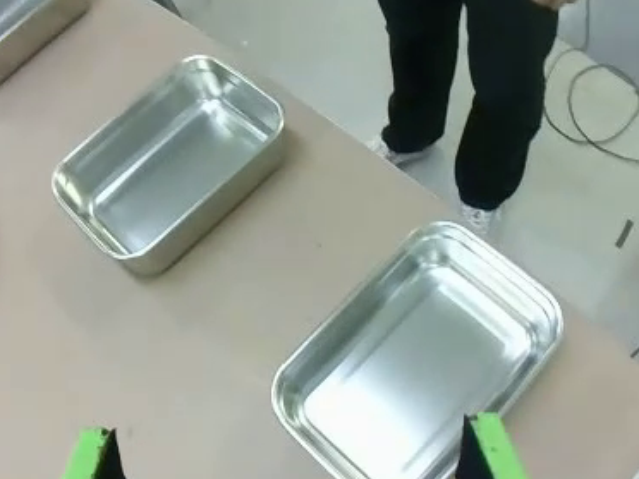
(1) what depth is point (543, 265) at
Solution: Somewhere near 56.0 inches.
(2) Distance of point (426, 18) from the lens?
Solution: About 43.7 inches.
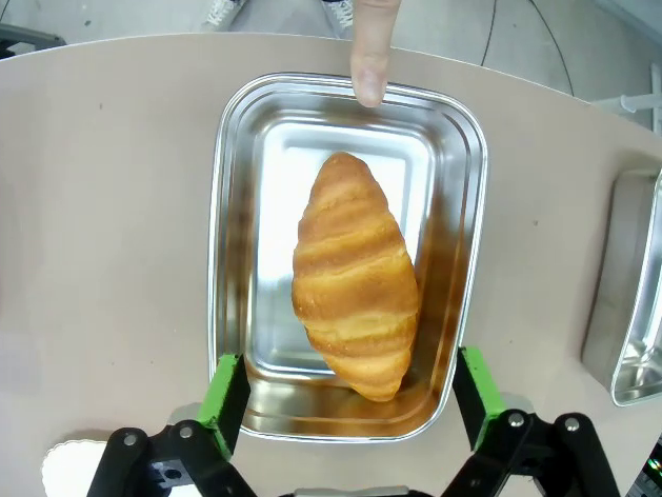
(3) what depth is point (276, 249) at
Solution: Somewhere near 8.9 inches.
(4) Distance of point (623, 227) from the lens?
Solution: About 8.5 inches.
